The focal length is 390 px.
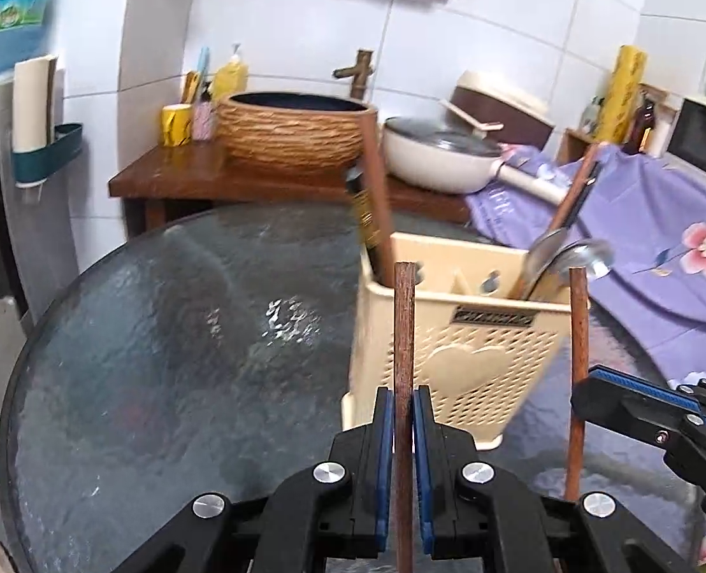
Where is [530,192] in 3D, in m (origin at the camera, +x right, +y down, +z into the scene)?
(0.379, -0.207, 0.767)

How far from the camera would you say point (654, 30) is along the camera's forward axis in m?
0.831

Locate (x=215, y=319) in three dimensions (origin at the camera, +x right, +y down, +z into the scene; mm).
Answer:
(-149, 34, 402)

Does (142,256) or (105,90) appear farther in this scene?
(105,90)

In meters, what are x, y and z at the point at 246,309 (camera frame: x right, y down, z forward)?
(-0.119, 0.024, 0.424)

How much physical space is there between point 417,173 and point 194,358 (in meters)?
0.621

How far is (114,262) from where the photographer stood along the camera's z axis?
460 millimetres

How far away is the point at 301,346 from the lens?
1.267ft

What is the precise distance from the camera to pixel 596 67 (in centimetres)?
101.7

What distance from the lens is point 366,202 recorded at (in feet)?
0.800

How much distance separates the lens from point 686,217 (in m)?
0.656

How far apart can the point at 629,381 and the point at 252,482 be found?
0.249 meters

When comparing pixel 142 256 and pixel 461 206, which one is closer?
pixel 142 256

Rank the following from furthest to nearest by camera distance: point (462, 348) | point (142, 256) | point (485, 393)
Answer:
1. point (142, 256)
2. point (485, 393)
3. point (462, 348)

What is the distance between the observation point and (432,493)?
0.238 feet

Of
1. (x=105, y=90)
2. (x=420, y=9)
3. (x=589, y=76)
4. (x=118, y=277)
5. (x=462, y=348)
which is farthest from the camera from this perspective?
(x=589, y=76)

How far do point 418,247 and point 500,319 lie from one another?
7.8 cm

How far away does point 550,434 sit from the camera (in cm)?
31.5

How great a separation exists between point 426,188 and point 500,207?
0.564 ft

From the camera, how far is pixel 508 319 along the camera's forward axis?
0.213 metres

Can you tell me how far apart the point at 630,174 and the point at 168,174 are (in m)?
1.153

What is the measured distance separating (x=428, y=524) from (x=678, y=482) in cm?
39.6
